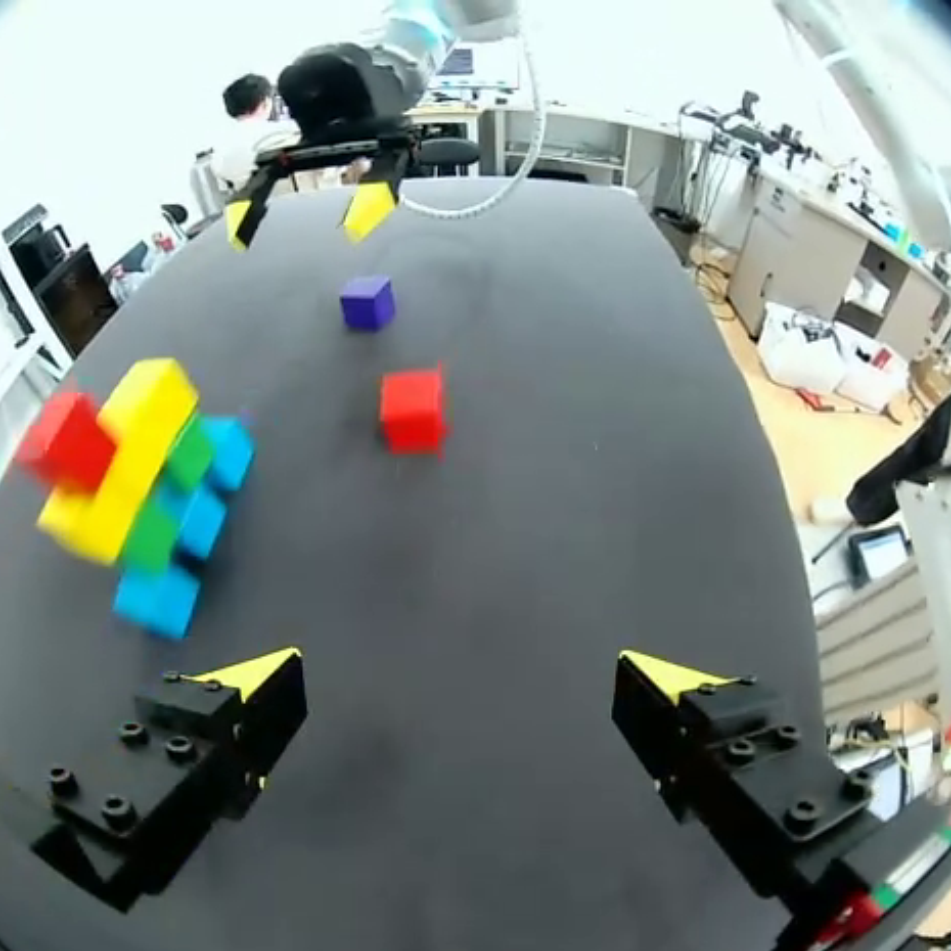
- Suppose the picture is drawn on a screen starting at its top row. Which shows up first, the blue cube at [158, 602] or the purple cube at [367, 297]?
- The purple cube
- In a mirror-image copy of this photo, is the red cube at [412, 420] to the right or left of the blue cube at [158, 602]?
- Left
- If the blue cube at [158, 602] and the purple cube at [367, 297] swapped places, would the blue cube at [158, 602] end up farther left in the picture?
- No
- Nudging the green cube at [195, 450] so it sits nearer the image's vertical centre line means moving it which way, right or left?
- Right
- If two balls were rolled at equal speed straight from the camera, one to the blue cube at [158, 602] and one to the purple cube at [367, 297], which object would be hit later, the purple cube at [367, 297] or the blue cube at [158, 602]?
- The purple cube
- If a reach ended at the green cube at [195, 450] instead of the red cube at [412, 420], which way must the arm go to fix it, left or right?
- Right
